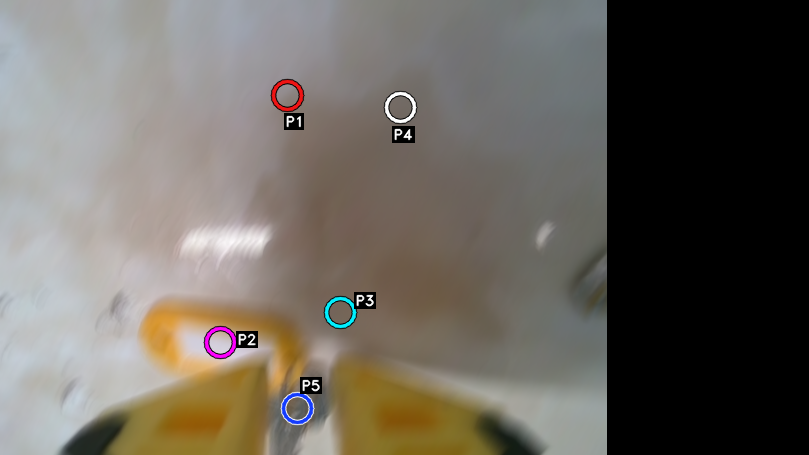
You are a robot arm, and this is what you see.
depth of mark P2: 10.6 cm
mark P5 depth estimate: 11.1 cm
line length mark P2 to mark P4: 7.5 cm
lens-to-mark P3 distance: 9.4 cm
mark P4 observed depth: 7.2 cm
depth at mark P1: 7.6 cm
